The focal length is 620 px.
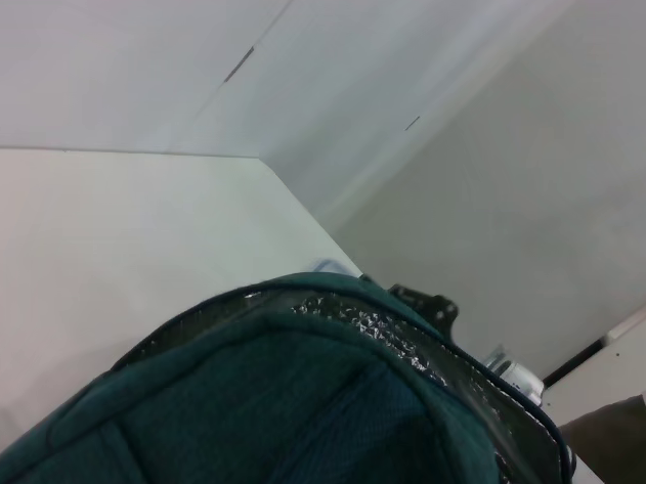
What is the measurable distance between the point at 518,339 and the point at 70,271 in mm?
1482

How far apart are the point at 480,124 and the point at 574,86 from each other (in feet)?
0.766

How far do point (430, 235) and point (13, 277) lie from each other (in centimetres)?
140.7

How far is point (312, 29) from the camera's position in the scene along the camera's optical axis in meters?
0.646

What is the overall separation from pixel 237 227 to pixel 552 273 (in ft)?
3.960

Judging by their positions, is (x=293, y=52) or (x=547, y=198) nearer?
(x=293, y=52)

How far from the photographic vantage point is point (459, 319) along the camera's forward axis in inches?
68.66

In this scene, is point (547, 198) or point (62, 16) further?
point (547, 198)

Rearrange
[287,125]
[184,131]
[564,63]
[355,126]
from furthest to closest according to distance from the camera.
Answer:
[564,63], [355,126], [287,125], [184,131]

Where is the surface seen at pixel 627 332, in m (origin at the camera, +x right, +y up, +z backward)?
(0.788, -0.234, -1.639)

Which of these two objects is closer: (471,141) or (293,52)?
(293,52)

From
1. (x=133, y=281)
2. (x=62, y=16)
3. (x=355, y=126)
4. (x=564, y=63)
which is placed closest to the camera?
(x=62, y=16)

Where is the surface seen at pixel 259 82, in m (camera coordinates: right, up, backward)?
(-0.067, 0.169, -0.662)

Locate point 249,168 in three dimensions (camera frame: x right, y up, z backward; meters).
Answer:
(-0.095, 0.095, -0.800)

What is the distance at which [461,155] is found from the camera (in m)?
1.643

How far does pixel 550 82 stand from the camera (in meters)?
1.549

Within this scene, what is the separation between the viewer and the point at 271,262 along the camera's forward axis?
67.3 cm

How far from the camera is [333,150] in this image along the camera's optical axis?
107.9 cm

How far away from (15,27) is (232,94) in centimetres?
28.4

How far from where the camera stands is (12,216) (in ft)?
1.403

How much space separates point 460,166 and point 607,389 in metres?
0.704

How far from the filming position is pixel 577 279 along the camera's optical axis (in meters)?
1.639

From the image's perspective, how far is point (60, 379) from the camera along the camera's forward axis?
368mm
